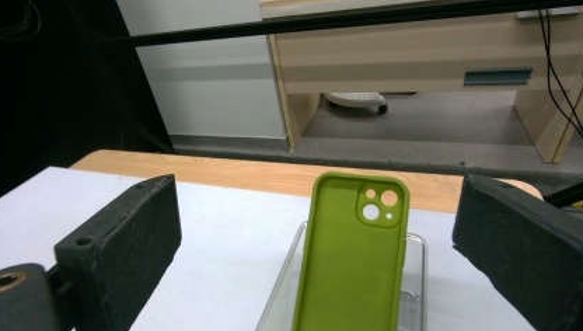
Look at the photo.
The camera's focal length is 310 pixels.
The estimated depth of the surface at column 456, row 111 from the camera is 70.3 in.
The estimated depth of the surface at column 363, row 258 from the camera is 9.3 in.
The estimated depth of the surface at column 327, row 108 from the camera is 80.8 in.
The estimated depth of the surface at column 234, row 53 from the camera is 57.3 in.
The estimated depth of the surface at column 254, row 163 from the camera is 20.5 in.
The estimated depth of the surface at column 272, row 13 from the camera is 50.6 in.
